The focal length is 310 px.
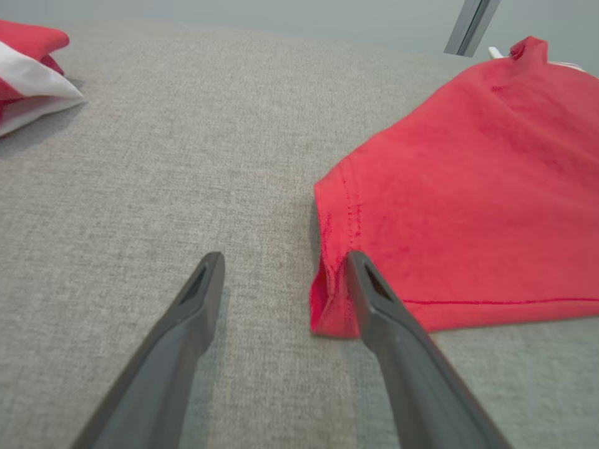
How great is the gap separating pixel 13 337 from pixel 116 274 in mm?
37

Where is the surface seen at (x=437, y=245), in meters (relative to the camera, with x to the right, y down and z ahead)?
(0.062, 0.010, 0.138)

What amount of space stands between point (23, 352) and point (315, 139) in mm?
159

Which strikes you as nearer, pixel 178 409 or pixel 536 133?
pixel 178 409

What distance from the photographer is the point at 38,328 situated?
0.324 ft

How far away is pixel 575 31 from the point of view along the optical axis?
0.58m

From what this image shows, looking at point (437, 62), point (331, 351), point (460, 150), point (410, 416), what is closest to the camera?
point (410, 416)

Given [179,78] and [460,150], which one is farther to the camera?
[179,78]

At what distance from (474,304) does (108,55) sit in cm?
29.8

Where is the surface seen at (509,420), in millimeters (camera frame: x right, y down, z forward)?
(70, 66, 97)

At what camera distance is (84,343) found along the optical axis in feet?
0.32

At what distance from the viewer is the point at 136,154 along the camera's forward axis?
6.11 inches

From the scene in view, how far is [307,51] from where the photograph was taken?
279 mm

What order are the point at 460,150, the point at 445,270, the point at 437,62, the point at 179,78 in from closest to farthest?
the point at 445,270 < the point at 460,150 < the point at 179,78 < the point at 437,62

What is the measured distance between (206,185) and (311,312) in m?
0.08

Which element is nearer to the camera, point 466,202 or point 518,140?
point 466,202

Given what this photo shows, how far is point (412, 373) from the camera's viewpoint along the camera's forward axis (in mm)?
64

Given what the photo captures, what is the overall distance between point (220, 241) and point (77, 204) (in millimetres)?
68

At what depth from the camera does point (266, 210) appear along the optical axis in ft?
0.46

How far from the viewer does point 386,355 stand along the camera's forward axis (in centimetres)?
7.3

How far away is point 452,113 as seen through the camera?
201mm

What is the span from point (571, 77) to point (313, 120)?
226 millimetres

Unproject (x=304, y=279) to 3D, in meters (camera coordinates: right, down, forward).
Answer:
(0.002, 0.022, 0.119)
